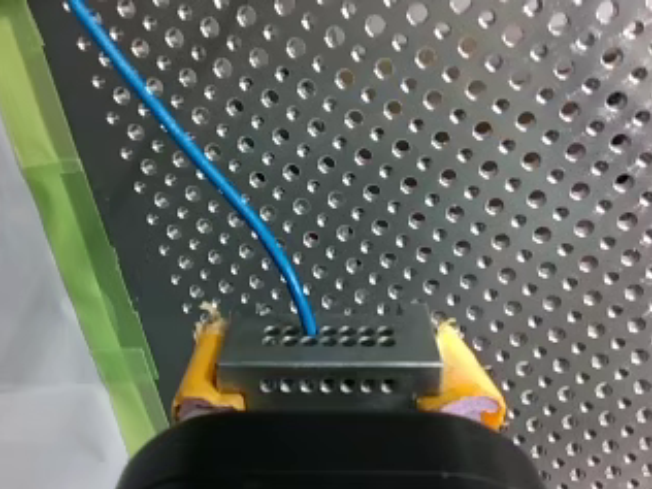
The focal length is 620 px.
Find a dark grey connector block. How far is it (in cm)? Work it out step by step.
Location: (329, 370)
Edge pixels: (219, 357), (440, 357)
Apparent size = 440 - 219 = 221 px
True size ≈ 3.9 cm
Depth = focal length × true size / apparent size = 620 × 3.9 / 221 = 10.9 cm
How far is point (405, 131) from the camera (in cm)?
31.4
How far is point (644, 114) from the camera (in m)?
0.29
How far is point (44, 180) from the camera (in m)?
0.37
